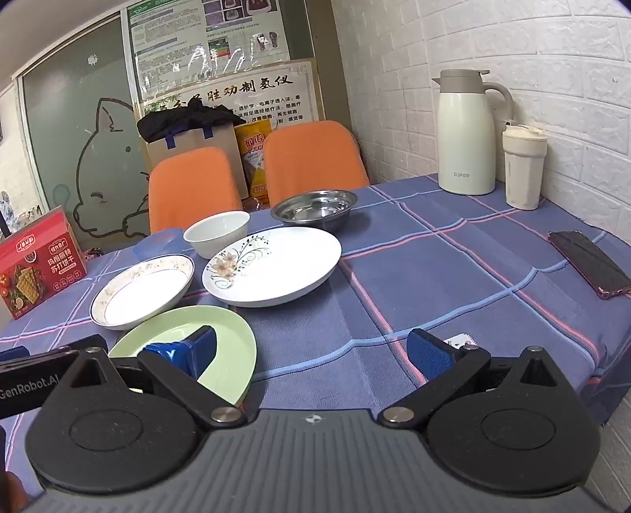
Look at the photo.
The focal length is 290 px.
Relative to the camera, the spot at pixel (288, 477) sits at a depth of 3.7 centimeters.
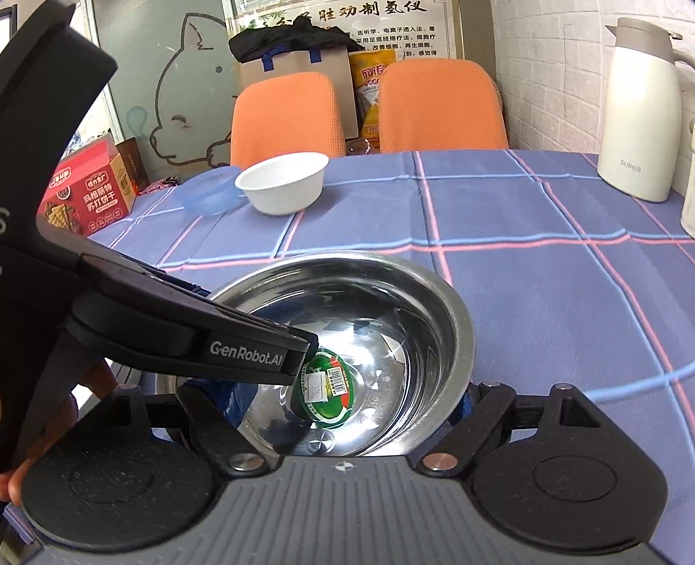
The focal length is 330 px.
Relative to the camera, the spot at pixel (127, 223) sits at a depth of 48.0 centimeters.
